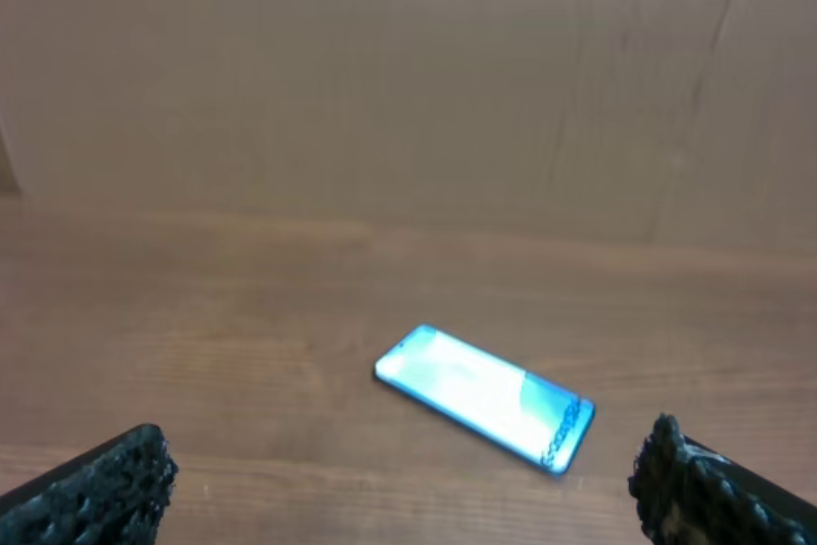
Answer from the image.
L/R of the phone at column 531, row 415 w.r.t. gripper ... Right.
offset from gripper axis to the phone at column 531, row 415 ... 86 mm right; 175 mm down.
